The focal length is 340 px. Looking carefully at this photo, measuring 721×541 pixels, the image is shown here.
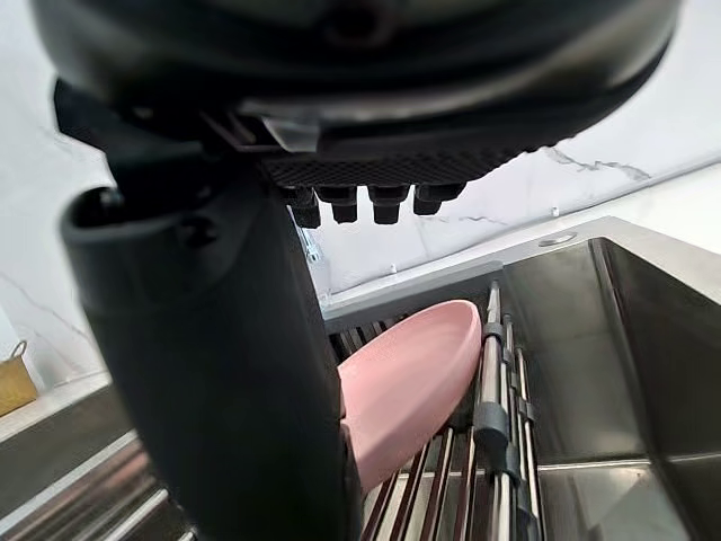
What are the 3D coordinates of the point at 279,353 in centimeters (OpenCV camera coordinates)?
(-1.6, 1.5, 6.3)

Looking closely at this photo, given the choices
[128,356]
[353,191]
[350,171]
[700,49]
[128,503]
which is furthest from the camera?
[700,49]

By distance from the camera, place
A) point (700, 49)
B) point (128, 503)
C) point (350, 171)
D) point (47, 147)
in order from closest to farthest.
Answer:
1. point (350, 171)
2. point (128, 503)
3. point (700, 49)
4. point (47, 147)

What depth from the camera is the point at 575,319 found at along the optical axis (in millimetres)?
256

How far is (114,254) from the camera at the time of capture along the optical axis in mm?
48

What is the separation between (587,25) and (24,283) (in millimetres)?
1078

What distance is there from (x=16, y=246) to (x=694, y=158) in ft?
3.815

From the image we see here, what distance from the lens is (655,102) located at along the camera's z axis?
1.096 feet

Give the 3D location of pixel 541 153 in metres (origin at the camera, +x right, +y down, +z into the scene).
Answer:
(0.198, -0.134, 0.384)

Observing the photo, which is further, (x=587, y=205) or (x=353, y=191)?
(x=587, y=205)

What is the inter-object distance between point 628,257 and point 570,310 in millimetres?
66

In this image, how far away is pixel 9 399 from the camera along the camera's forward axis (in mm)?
807

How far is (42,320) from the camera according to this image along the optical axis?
0.776 metres

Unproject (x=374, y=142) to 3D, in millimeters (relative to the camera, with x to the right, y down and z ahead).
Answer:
(2, -23, 61)

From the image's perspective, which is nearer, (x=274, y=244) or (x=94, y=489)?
(x=274, y=244)

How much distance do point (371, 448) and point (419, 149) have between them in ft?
0.339

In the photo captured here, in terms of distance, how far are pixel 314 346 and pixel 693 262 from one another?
0.185m

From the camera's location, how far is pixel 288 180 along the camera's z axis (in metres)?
0.074

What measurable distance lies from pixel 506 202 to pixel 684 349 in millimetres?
278

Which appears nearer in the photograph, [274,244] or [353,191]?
[274,244]

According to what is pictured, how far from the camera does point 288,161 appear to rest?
0.065m

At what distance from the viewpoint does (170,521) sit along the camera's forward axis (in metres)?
0.222

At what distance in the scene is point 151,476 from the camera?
0.753ft
